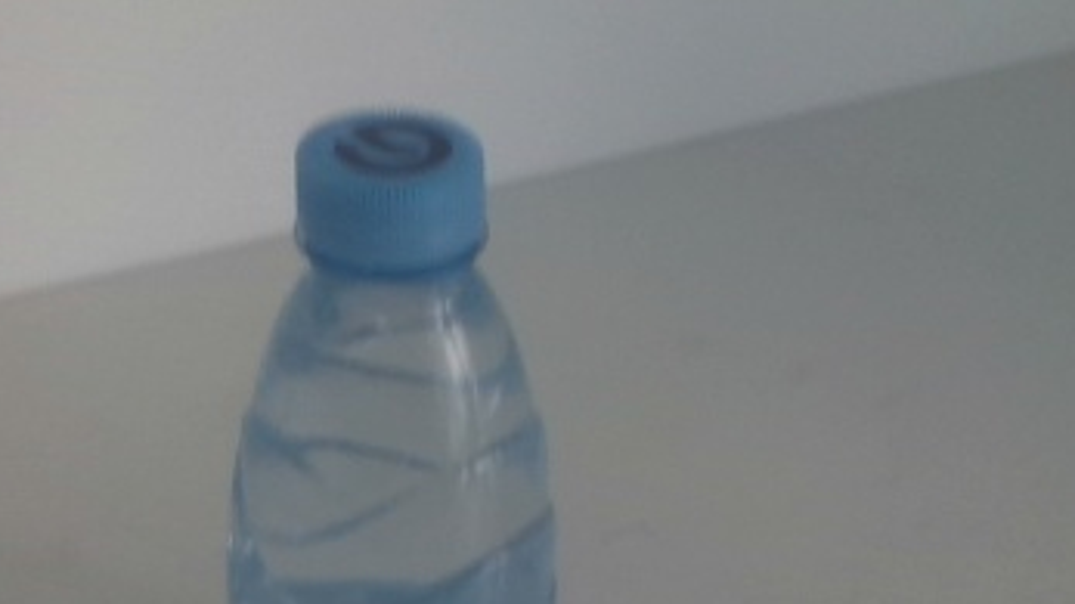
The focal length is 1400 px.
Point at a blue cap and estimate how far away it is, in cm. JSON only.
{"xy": [388, 162], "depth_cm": 22.7}
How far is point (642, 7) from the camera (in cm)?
58.2
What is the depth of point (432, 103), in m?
0.56
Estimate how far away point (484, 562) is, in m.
0.26
